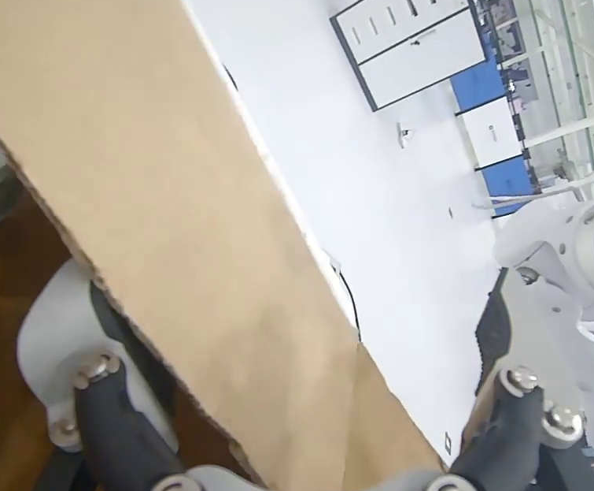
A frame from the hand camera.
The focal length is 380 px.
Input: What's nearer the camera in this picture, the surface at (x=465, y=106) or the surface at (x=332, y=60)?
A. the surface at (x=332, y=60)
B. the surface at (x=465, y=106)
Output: A
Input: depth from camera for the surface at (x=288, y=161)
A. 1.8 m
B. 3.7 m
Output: A
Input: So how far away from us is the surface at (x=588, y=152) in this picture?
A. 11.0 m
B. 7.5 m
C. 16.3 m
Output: B
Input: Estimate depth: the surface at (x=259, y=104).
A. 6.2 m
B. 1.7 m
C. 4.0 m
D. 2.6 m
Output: B
